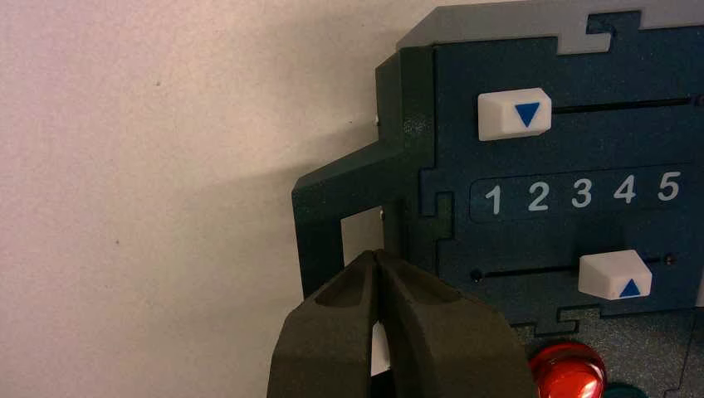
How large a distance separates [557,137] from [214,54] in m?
0.132

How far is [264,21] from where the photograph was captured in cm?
14.5

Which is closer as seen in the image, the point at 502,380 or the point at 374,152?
the point at 502,380

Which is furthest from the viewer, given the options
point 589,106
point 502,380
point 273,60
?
point 273,60

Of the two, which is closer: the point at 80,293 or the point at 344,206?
the point at 344,206

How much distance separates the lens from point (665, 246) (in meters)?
0.122

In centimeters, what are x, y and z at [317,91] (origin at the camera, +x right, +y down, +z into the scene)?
(-1.4, -4.7, 15.2)

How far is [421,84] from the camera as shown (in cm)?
10.4

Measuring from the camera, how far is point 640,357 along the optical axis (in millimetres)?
136

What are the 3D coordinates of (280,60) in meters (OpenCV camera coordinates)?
(-0.029, -0.059, 0.149)

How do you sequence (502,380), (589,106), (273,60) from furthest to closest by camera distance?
(273,60) → (589,106) → (502,380)

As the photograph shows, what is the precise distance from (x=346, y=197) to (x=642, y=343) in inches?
4.95

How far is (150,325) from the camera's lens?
18.0 cm

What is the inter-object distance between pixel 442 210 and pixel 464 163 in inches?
0.63

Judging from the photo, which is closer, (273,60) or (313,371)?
(313,371)

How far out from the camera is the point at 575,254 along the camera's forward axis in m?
0.121

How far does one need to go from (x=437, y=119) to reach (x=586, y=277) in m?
0.074

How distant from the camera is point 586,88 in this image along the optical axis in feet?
0.347

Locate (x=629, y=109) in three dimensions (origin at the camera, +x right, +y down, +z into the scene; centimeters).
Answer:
(8.5, -2.8, 10.8)

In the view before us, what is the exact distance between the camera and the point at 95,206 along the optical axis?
0.162 meters

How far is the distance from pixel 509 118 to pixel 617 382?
0.119 metres

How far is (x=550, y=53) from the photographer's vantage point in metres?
0.103

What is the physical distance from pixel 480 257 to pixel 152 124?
0.143m
